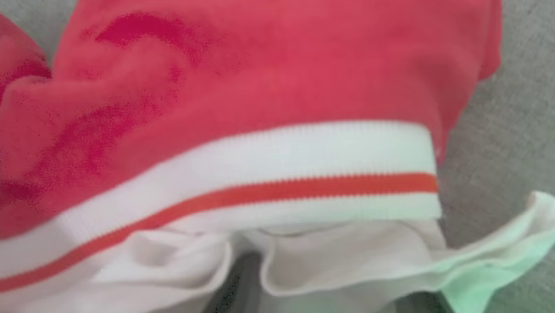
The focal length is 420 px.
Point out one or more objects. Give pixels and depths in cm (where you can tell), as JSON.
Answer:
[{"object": "white sleeve", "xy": [352, 261]}, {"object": "garment", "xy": [285, 41], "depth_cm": 9.0}]

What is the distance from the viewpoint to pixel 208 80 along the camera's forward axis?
0.317 feet

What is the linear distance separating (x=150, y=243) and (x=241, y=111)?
37 mm

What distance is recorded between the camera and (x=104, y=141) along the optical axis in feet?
0.34

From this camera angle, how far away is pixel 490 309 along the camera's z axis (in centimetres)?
10.4

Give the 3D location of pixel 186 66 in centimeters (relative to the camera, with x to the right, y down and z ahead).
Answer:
(-2.0, -2.0, 9.9)

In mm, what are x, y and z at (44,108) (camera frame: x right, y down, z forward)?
(-55, -11, 106)

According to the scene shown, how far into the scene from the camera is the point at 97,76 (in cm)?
10.7

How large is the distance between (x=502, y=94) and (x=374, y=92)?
5.7cm

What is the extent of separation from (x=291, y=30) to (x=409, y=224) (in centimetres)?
4.9

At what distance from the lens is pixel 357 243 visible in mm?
90

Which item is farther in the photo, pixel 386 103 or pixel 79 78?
pixel 79 78

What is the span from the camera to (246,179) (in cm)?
9.2

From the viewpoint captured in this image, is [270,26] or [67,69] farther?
[67,69]

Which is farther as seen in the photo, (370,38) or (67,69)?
(67,69)

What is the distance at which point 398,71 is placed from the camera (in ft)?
0.29

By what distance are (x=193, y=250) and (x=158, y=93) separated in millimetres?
37

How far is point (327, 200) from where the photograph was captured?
3.49 inches
